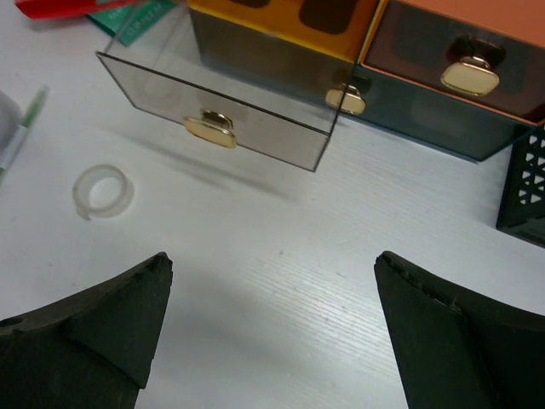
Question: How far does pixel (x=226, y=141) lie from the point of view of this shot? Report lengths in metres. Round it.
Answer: approximately 0.23 metres

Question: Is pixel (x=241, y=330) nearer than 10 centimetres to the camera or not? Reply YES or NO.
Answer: NO

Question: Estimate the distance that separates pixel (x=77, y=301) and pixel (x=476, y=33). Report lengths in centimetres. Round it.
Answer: approximately 28 centimetres

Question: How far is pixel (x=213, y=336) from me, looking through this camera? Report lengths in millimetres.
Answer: approximately 303 millimetres

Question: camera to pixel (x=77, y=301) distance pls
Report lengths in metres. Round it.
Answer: approximately 0.09 metres

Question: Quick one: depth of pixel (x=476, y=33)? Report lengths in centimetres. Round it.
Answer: approximately 23 centimetres

